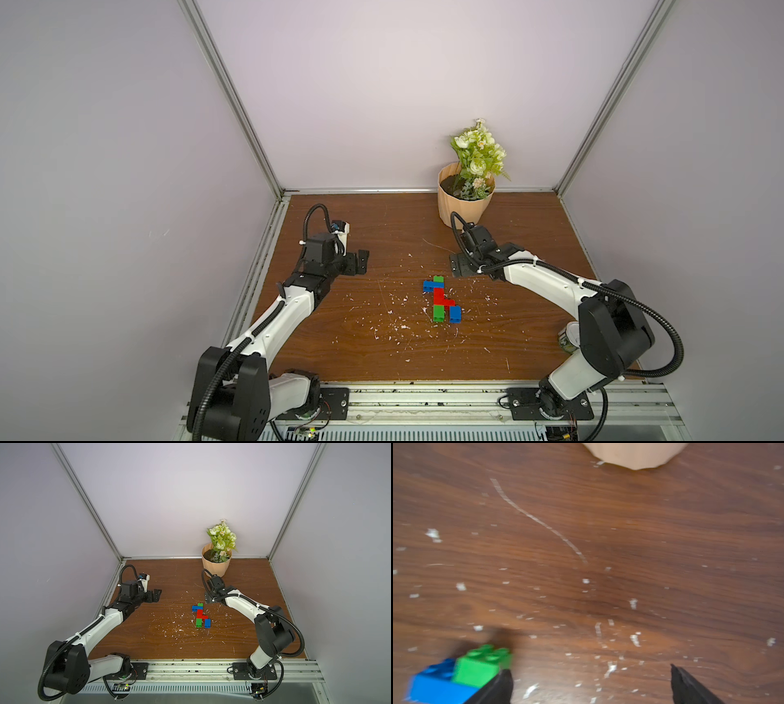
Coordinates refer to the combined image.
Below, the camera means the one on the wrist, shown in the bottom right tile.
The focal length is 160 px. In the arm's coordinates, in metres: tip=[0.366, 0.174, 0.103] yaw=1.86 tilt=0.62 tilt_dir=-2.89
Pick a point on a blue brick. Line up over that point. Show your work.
Blue brick: pixel (438, 688)
Going straight down, the gripper lands at: (585, 649)
Error right in the picture ≈ -0.123 m
Error up in the picture ≈ -0.024 m
Picture right, in the arm's axes = (cos(yaw), sin(yaw)) = (cos(1.86), sin(1.86)) = (-0.285, 0.958)
Picture up, in the arm's axes = (-sin(yaw), cos(yaw)) = (-0.958, -0.285)
Move = error right · picture right + error up · picture up = -0.123 · (-0.285, 0.958) + (-0.024) · (-0.958, -0.285) = (0.058, -0.111) m
Target = tip + move = (0.366, 0.174) + (0.058, -0.111) = (0.424, 0.063) m
Length of the move = √(0.058² + (-0.111)²) = 0.125 m
Lined up already (within 0.02 m)? 0.125 ≥ 0.02, so no
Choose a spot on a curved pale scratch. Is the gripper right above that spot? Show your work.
Curved pale scratch: pixel (538, 521)
Going straight down, the gripper lands at: (585, 649)
Error right in the picture ≈ -0.056 m
Error up in the picture ≈ 0.130 m
Picture right, in the arm's axes = (cos(yaw), sin(yaw)) = (cos(1.86), sin(1.86)) = (-0.285, 0.958)
Picture up, in the arm's axes = (-sin(yaw), cos(yaw)) = (-0.958, -0.285)
Move = error right · picture right + error up · picture up = -0.056 · (-0.285, 0.958) + 0.130 · (-0.958, -0.285) = (-0.109, -0.091) m
Target = tip + move = (0.366, 0.174) + (-0.109, -0.091) = (0.257, 0.083) m
Length of the move = √((-0.109)² + (-0.091)²) = 0.142 m
Lined up (within 0.02 m)? 0.142 ≥ 0.02, so no
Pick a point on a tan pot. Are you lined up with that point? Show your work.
Tan pot: pixel (632, 450)
Going straight down, the gripper lands at: (585, 649)
Error right in the picture ≈ 0.044 m
Error up in the picture ≈ 0.186 m
Picture right, in the arm's axes = (cos(yaw), sin(yaw)) = (cos(1.86), sin(1.86)) = (-0.285, 0.958)
Picture up, in the arm's axes = (-sin(yaw), cos(yaw)) = (-0.958, -0.285)
Move = error right · picture right + error up · picture up = 0.044 · (-0.285, 0.958) + 0.186 · (-0.958, -0.285) = (-0.191, -0.011) m
Target = tip + move = (0.366, 0.174) + (-0.191, -0.011) = (0.175, 0.163) m
Length of the move = √((-0.191)² + (-0.011)²) = 0.191 m
Lined up (within 0.02 m)? 0.191 ≥ 0.02, so no
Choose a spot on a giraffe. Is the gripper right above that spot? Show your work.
Giraffe: pixel (455, 679)
Going straight down, the gripper lands at: (585, 649)
Error right in the picture ≈ -0.111 m
Error up in the picture ≈ -0.018 m
Picture right, in the arm's axes = (cos(yaw), sin(yaw)) = (cos(1.86), sin(1.86)) = (-0.285, 0.958)
Picture up, in the arm's axes = (-sin(yaw), cos(yaw)) = (-0.958, -0.285)
Move = error right · picture right + error up · picture up = -0.111 · (-0.285, 0.958) + (-0.018) · (-0.958, -0.285) = (0.049, -0.101) m
Target = tip + move = (0.366, 0.174) + (0.049, -0.101) = (0.415, 0.073) m
Length of the move = √(0.049² + (-0.101)²) = 0.112 m
Lined up (within 0.02 m)? 0.112 ≥ 0.02, so no
